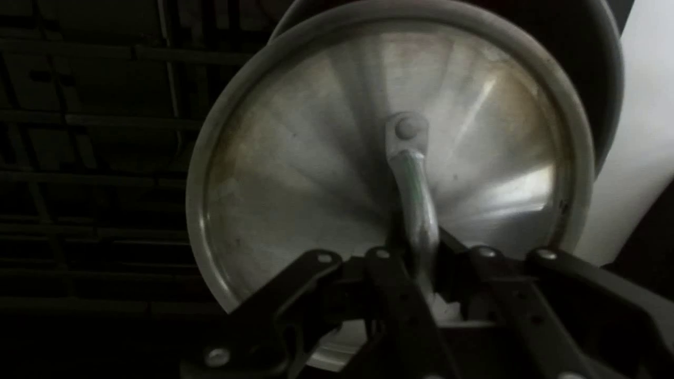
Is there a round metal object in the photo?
Yes, there is a round metal object in view.

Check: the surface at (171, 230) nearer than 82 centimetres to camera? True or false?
true

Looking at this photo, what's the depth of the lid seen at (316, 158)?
approximately 17.6 centimetres

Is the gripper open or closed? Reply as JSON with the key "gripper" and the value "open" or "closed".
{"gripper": "open"}

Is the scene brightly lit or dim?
The scene is dim, with the left side mostly dark.

